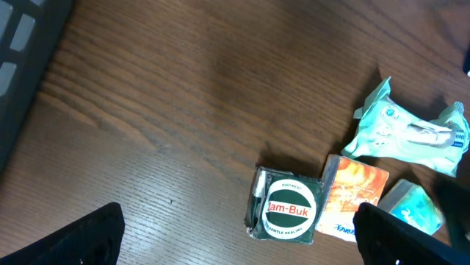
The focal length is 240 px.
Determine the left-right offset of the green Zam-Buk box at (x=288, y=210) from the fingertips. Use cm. Right 4.8 cm.
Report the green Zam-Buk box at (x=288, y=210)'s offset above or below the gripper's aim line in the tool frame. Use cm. Down 8.5 cm.
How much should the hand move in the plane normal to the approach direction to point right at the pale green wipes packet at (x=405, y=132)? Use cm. Right 15.0 cm, down 2.0 cm.
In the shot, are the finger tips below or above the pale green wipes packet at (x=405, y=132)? Below.
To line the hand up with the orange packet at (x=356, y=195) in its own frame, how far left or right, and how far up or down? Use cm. Right 11.2 cm, down 7.7 cm.
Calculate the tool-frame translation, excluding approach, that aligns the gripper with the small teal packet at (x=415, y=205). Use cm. Right 16.6 cm, down 8.5 cm.
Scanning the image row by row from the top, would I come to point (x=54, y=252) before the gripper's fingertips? No.
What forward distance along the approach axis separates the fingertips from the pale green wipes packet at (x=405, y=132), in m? 0.119 m.
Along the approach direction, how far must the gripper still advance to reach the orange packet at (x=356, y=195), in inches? 4.0 in.
